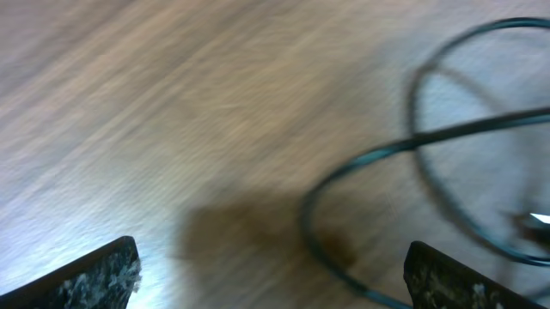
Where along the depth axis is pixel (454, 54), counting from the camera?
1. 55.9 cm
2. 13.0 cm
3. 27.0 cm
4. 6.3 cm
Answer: 2. 13.0 cm
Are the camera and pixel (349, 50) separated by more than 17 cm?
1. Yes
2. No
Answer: 2. No
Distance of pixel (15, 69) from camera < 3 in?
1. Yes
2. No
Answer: 2. No
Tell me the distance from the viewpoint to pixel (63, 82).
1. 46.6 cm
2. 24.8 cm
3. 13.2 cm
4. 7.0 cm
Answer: 3. 13.2 cm
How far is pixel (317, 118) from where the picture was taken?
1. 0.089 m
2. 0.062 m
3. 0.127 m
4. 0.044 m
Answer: 3. 0.127 m
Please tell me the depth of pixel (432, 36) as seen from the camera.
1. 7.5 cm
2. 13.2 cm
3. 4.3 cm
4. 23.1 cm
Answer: 2. 13.2 cm
